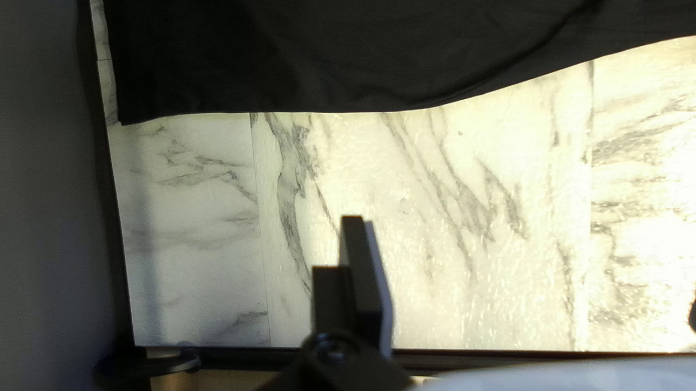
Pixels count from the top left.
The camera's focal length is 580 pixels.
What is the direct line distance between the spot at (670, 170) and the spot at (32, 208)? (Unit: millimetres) roughly 564 millimetres
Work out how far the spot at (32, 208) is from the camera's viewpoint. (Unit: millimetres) roughly 511 millimetres
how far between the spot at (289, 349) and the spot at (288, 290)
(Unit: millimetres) roughly 64 millimetres
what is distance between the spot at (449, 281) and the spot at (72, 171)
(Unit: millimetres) roughly 391 millimetres
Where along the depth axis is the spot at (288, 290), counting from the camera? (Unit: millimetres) roughly 589 millimetres
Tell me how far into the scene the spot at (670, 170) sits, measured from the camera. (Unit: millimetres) roughly 528 millimetres
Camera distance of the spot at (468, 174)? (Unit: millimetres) roughly 551 millimetres
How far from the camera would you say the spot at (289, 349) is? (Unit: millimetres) roughly 598 millimetres
